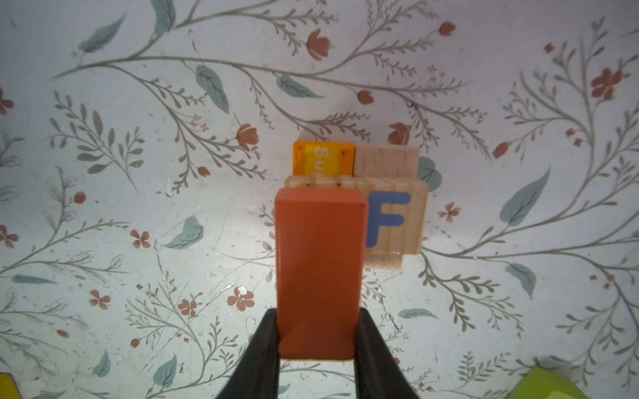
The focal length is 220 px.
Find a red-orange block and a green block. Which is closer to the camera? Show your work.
Red-orange block: pixel (320, 216), depth ≈ 6.8 cm
Green block: pixel (542, 384), depth ≈ 14.1 cm
Comparison: 6.8 < 14.1
Answer: red-orange block
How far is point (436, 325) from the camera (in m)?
0.142
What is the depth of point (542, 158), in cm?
11.5
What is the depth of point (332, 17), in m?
0.102
